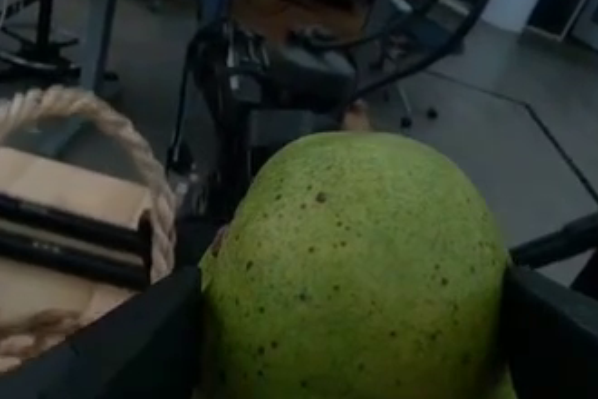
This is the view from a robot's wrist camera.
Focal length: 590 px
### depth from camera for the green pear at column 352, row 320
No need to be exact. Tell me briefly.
Close to 0.09 metres.

